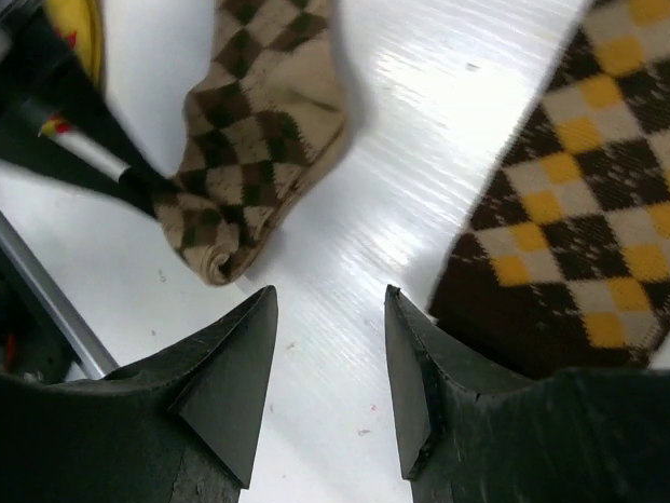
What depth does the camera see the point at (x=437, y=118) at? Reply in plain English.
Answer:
The point at (x=437, y=118) appears at a camera distance of 18.7 cm.
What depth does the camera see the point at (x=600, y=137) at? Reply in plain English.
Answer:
The point at (x=600, y=137) appears at a camera distance of 14.9 cm.
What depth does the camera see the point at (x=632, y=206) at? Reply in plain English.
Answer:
The point at (x=632, y=206) appears at a camera distance of 14.5 cm.
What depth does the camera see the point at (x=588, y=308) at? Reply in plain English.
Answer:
The point at (x=588, y=308) appears at a camera distance of 15.2 cm.
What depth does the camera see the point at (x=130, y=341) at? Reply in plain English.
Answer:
The point at (x=130, y=341) appears at a camera distance of 30.6 cm.
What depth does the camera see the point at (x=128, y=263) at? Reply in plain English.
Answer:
The point at (x=128, y=263) appears at a camera distance of 30.2 cm.
